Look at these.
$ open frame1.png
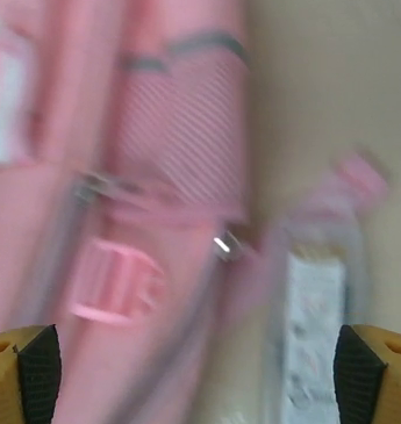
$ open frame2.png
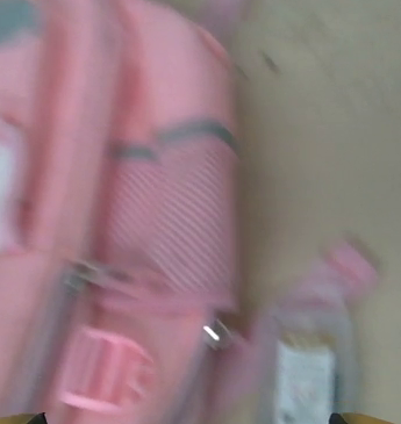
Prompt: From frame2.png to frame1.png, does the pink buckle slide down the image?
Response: No

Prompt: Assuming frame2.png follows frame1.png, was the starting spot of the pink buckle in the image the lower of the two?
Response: No

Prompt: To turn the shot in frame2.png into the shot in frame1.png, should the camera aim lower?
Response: Yes

